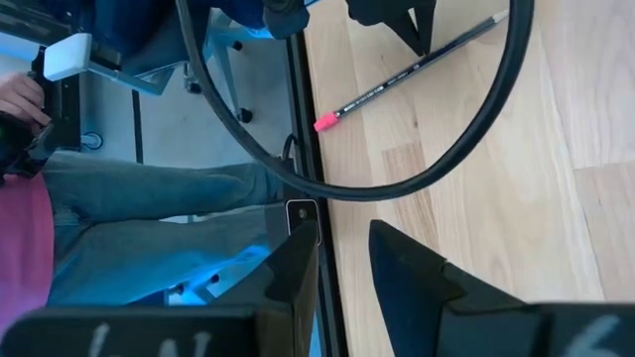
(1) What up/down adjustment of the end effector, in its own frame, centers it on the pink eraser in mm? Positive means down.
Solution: -1
